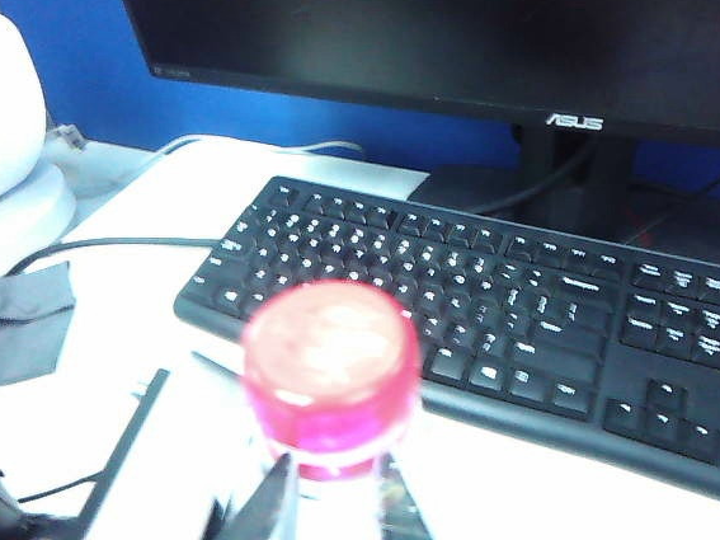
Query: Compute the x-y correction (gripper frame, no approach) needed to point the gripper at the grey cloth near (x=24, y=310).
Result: 26.1 cm left; 18.6 cm down
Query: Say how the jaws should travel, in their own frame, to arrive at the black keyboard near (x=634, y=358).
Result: 14.8 cm right; 15.8 cm down; 19.1 cm forward
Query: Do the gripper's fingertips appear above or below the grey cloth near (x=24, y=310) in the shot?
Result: below
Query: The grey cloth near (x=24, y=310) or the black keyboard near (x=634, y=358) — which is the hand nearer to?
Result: black keyboard
